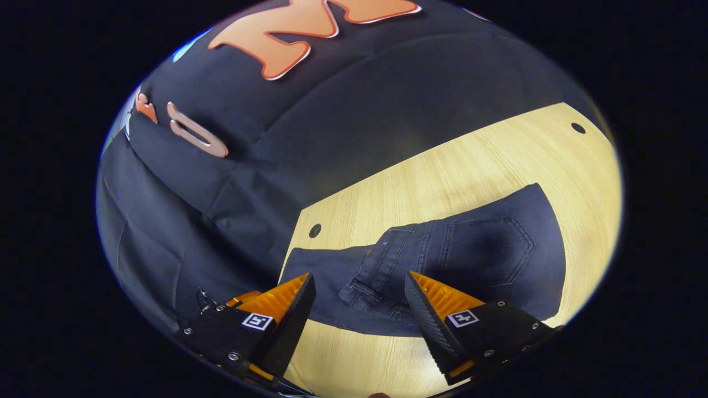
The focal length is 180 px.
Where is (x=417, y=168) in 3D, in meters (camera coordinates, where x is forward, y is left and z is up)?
(0.437, -0.165, 0.105)

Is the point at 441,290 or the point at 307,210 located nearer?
the point at 441,290

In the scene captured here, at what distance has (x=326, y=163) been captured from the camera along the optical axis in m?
0.506

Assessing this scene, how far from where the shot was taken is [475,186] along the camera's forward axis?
0.977 feet

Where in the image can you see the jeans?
(442,271)

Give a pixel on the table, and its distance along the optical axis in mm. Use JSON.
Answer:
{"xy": [498, 165], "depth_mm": 279}

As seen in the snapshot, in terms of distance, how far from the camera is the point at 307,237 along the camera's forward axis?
0.544 m

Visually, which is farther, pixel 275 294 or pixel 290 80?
pixel 290 80

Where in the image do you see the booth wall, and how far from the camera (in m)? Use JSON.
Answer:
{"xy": [332, 111], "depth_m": 0.358}

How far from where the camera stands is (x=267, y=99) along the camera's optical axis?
31.5 cm

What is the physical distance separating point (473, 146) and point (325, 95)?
379 millimetres

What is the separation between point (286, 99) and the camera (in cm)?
32.3

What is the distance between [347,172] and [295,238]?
31.6cm

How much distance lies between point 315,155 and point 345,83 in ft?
0.804

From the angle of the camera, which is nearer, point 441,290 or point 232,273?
point 441,290

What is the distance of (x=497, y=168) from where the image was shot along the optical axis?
27.9cm

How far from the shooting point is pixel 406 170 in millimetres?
460

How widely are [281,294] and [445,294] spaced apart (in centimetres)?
11.5

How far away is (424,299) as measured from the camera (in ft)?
0.308

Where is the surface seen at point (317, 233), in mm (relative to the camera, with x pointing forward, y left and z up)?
(529, 115, -105)
